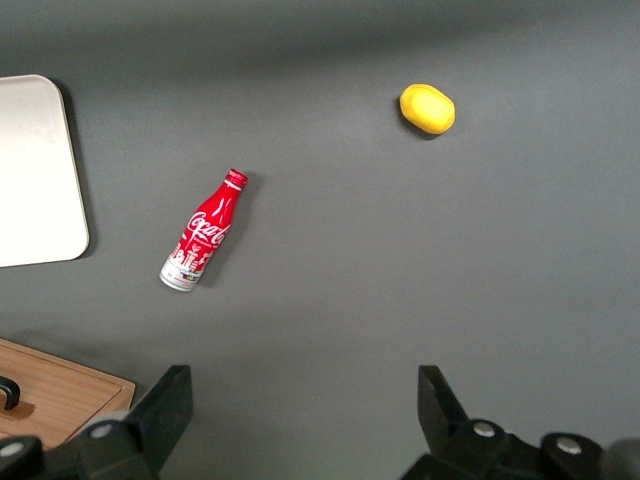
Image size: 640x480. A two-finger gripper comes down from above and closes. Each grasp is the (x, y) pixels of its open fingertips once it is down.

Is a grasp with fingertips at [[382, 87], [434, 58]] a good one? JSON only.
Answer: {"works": false, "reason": "misses"}

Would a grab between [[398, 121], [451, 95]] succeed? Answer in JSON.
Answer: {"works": true}

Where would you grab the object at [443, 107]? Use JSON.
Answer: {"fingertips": [[412, 133], [439, 87]]}

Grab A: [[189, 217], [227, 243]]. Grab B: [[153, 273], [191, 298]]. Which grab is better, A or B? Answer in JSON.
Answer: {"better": "A", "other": "slips"}

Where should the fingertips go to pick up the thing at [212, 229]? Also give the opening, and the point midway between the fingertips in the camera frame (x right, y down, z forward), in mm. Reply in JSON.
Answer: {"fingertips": [[188, 216], [230, 242]], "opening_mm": 73, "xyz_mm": [-171, -16, 571]}

